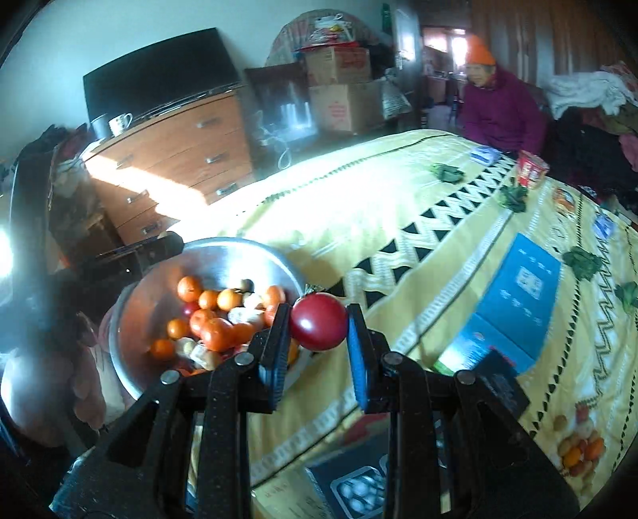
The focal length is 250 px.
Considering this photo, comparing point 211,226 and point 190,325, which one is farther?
point 211,226

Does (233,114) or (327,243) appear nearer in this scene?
(327,243)

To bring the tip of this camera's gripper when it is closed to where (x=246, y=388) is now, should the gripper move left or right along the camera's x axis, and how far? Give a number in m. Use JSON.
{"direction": "left", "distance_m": 0.022}

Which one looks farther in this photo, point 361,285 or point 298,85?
point 298,85

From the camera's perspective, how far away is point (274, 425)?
0.729 feet

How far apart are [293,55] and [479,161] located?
140.7 centimetres

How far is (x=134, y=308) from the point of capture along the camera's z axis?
0.911ft

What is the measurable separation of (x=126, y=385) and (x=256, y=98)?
1578 mm

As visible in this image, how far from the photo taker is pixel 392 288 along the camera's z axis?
1.215ft

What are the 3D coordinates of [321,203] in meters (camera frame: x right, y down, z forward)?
(0.014, -0.119, 0.566)

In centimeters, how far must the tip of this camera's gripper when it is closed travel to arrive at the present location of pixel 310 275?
27.8

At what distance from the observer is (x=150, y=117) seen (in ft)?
2.524

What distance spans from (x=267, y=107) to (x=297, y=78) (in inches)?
13.07

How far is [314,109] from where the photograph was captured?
1451 mm

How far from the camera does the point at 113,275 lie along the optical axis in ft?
0.342

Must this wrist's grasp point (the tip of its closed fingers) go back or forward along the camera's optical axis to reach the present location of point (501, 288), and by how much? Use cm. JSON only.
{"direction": "forward", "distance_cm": 5.4}

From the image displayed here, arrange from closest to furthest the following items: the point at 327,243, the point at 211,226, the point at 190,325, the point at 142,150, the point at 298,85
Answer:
1. the point at 190,325
2. the point at 327,243
3. the point at 211,226
4. the point at 142,150
5. the point at 298,85

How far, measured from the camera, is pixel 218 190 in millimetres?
1126

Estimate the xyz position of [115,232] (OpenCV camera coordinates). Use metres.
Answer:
(-0.958, -0.103, 0.879)

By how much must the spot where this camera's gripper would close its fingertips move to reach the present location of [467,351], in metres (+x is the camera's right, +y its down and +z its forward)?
(0.148, 0.059, 0.063)

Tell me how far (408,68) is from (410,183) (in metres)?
1.896

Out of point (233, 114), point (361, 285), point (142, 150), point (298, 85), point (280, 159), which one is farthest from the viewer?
point (298, 85)

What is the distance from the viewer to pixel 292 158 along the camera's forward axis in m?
1.262

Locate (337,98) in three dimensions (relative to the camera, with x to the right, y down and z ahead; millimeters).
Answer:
(140, -964, 1292)

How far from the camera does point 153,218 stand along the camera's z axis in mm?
963

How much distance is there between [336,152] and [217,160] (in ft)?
1.982

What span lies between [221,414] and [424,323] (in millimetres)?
326
